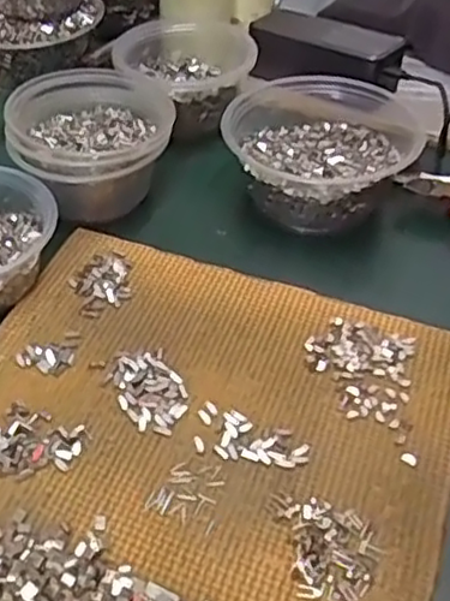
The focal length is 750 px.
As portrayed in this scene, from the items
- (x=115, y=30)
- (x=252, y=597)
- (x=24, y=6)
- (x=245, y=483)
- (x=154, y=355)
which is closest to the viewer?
(x=252, y=597)

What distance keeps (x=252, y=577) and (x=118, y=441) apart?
0.319ft

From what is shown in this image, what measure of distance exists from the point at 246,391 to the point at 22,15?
40.3 centimetres

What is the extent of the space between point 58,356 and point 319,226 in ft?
0.676

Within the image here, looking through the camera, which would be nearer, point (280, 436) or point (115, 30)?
point (280, 436)

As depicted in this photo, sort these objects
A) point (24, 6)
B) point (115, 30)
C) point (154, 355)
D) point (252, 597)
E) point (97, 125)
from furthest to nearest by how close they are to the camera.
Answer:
1. point (115, 30)
2. point (24, 6)
3. point (97, 125)
4. point (154, 355)
5. point (252, 597)

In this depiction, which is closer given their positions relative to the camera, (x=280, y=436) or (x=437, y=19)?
(x=280, y=436)

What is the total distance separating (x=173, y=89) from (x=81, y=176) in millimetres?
130

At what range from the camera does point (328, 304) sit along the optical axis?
1.537 feet

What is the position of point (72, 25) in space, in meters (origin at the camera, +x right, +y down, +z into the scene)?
(-0.132, -0.238, 0.623)

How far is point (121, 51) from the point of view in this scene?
1.973ft

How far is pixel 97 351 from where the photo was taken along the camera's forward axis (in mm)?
438

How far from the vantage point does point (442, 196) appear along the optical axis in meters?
0.542

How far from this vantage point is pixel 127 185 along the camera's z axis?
512mm

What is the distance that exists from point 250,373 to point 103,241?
0.148 m

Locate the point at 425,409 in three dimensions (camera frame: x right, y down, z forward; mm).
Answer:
(105, 57, 416)

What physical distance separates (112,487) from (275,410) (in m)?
0.097

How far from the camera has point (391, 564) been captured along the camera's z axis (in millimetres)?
356

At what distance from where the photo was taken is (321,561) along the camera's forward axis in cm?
35.2

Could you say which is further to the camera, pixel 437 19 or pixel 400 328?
pixel 437 19

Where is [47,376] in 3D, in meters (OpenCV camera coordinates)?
(-0.102, 0.044, 0.424)

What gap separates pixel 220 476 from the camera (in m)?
0.383

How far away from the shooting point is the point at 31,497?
37.1 cm
